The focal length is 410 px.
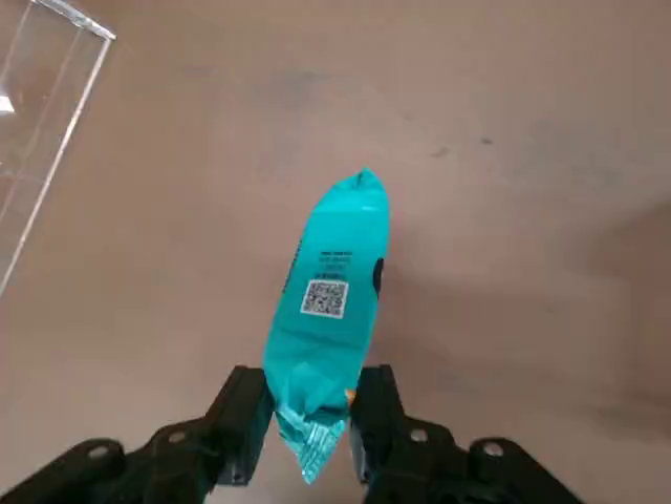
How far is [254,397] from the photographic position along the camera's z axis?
116 mm

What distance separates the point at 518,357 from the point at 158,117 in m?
0.347

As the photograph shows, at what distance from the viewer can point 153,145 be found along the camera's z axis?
0.332 meters

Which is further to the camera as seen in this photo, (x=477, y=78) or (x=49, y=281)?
(x=49, y=281)

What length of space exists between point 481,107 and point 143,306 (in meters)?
0.318

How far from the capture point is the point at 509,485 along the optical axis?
8.4 cm

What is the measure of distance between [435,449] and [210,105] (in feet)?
1.016

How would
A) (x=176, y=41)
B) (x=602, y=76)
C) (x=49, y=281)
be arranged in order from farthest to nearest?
1. (x=49, y=281)
2. (x=176, y=41)
3. (x=602, y=76)

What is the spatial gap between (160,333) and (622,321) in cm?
37.1

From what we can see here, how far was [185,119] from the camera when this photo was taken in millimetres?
327

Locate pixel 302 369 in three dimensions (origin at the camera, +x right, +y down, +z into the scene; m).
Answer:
(-0.011, 0.033, 0.119)

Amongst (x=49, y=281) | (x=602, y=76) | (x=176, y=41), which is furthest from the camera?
(x=49, y=281)

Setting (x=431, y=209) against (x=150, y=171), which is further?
(x=150, y=171)

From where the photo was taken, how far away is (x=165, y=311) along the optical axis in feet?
1.129

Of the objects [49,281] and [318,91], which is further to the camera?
[49,281]

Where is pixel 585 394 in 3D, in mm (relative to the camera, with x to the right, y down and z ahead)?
(193, 108, 314)

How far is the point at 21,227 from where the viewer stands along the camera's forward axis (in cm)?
35.1

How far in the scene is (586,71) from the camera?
0.293m

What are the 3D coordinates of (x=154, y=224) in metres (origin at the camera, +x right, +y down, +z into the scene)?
(-0.154, -0.027, 0.338)

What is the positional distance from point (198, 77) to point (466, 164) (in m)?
0.222

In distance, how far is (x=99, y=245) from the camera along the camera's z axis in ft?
1.131

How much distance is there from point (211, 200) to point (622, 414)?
36.6 centimetres

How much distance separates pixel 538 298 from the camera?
0.311 meters
